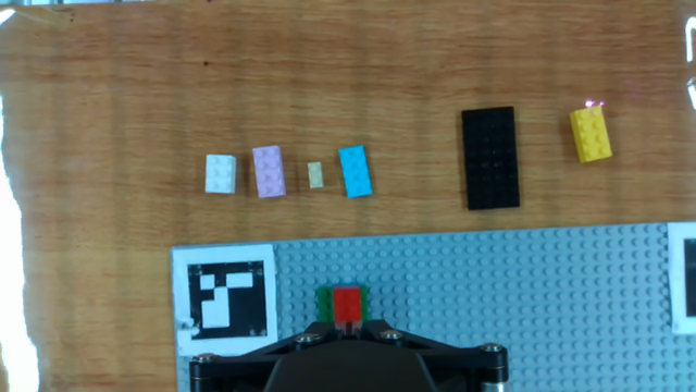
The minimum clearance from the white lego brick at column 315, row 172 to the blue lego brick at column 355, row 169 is 12 mm.
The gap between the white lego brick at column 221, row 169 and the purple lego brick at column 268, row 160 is 13 mm.
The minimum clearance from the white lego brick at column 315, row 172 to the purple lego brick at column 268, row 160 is 16 mm.
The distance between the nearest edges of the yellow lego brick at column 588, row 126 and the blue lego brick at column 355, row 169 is 130 mm.
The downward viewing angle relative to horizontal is 87°.
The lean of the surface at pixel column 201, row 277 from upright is 89°.
